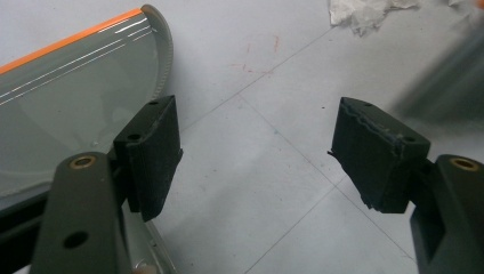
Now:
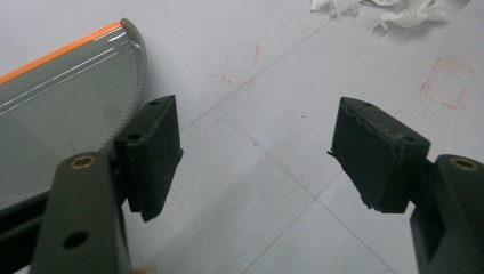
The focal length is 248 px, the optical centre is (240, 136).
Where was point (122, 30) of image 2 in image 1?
[144, 16]
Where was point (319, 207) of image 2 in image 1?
[338, 194]
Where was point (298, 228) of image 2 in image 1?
[318, 214]
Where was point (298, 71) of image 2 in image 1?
[318, 63]
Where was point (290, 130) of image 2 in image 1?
[310, 120]
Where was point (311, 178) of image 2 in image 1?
[330, 167]
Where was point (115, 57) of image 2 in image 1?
[136, 42]
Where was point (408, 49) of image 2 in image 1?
[426, 47]
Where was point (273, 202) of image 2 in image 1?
[293, 188]
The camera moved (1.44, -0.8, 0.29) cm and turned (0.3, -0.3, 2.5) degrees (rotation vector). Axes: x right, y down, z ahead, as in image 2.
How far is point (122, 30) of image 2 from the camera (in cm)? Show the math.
Match in image 1: (144, 16)
Lens distortion: small
Corrected for the turn = (144, 16) rotated by (-0.3, 0.3, -2.5) degrees = (141, 22)
Parallax in x = 141 - 122 = 19 px
Pixels from centre = 141 - 240 = -99 px
Depth = (focal length * move right - pixels from centre * move ahead) / parallax = (248 * 1.44 - (-99) * 0.29) / 19 = (357.12 - (-28.71)) / 19 = 385.83 / 19 = 20.3 cm
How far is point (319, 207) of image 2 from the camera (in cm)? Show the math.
Match in image 1: (338, 194)
Lens distortion: small
Corrected for the turn = (338, 194) rotated by (-0.3, 0.3, -2.5) degrees = (342, 191)
Parallax in x = 342 - 319 = 23 px
Pixels from centre = 342 - 240 = 102 px
Depth = (focal length * move right - pixels from centre * move ahead) / parallax = (248 * 1.44 - 102 * 0.29) / 23 = (357.12 - 29.58) / 23 = 327.54 / 23 = 14.2 cm
